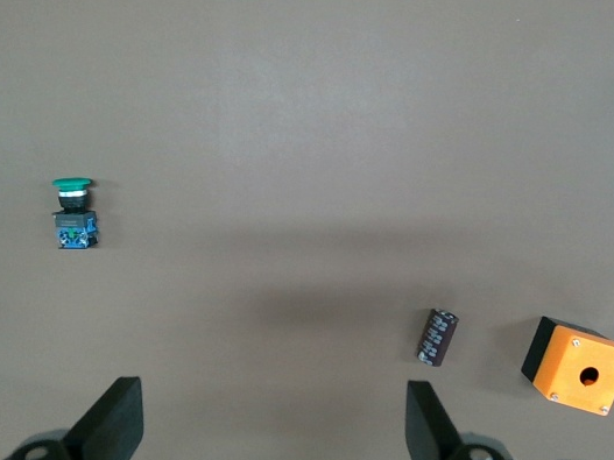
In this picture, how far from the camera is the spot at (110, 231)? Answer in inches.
About 20.9in
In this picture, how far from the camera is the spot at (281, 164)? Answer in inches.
About 20.3in
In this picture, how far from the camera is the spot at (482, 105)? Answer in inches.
About 19.7in
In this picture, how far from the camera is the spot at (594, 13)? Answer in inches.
About 19.0in
